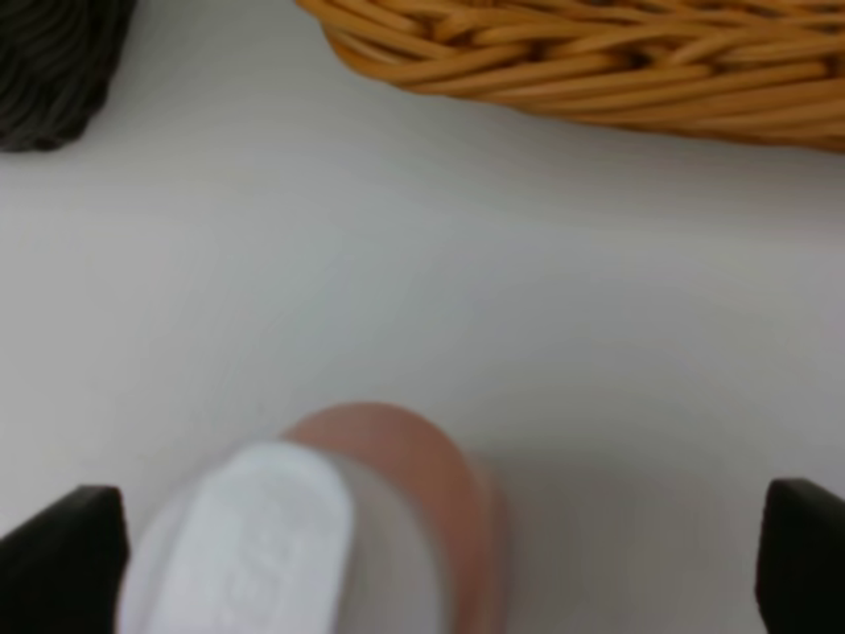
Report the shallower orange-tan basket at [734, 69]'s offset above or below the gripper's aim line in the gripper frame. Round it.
6 cm up

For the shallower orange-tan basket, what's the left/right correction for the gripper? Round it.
4 cm to the right

